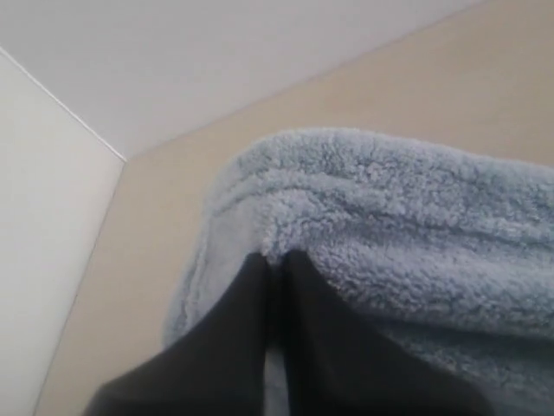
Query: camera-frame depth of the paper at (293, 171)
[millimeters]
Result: I don't see the paper anywhere in the frame.
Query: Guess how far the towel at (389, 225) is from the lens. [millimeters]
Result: 129 mm, roughly.
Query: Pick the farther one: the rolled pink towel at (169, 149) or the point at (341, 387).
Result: I can't find the rolled pink towel in this picture.
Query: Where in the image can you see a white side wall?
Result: (43, 217)
